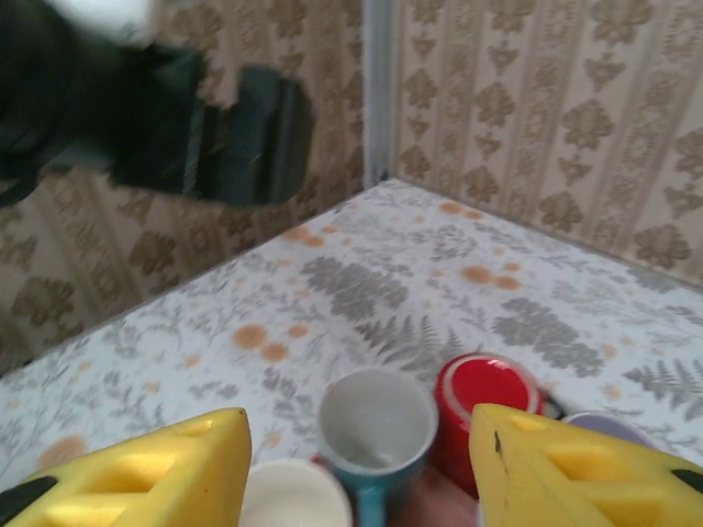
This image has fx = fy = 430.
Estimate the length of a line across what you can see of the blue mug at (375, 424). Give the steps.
Physical size: about 8.7 cm
Edges: (354, 494), (393, 370)
Apparent size = sqrt((393 - 354)^2 + (494 - 370)^2) = 130 px
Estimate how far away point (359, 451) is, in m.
0.329
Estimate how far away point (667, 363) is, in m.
0.450
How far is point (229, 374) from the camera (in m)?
0.451
